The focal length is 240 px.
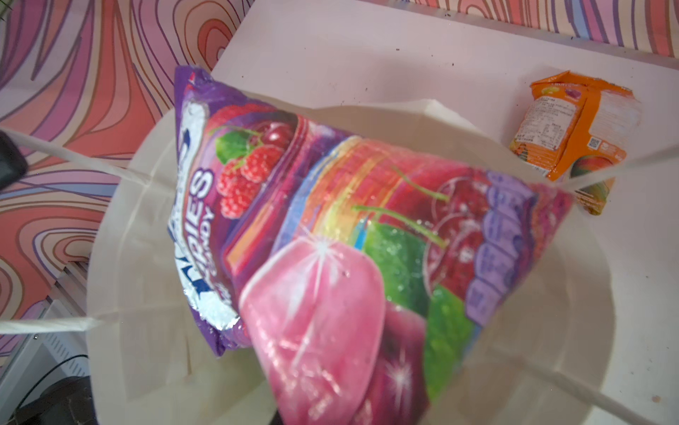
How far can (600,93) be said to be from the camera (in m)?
0.290

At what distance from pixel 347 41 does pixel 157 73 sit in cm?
38.8

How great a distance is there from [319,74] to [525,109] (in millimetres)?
338

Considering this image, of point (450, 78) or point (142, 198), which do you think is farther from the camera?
point (450, 78)

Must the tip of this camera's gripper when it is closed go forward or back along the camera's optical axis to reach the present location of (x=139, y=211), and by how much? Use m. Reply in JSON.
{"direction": "forward", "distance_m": 0.046}

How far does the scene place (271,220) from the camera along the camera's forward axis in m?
0.068

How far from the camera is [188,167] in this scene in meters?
0.085

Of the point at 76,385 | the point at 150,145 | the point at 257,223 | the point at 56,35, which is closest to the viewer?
the point at 257,223

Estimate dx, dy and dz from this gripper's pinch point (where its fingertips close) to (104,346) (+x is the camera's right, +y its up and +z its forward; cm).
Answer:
(-10.9, -1.3, 2.3)

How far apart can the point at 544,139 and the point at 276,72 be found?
446 mm

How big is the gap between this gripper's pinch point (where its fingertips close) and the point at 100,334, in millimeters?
114

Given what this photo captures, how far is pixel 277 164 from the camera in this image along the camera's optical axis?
0.074 meters

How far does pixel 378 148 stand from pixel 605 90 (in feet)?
1.350

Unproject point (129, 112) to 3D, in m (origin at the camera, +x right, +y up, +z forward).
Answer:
(-0.392, 0.184, 0.475)

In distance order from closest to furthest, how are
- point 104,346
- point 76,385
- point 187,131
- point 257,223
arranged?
point 257,223
point 187,131
point 104,346
point 76,385

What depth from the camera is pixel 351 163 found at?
7.0 centimetres

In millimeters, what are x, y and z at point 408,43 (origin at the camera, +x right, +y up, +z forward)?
(147, 277, 419)

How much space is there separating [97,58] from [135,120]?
0.357 feet

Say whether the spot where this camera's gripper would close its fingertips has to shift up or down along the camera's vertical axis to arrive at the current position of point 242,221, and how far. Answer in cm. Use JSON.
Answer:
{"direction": "up", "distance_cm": 4.8}

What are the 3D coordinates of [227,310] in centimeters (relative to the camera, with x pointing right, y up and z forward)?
(-4.4, -4.2, 10.7)

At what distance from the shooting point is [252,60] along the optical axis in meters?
0.494

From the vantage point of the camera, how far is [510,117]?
0.352 meters

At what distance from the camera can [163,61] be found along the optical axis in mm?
487

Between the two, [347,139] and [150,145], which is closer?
[347,139]

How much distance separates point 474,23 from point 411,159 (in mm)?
502

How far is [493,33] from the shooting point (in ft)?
1.273
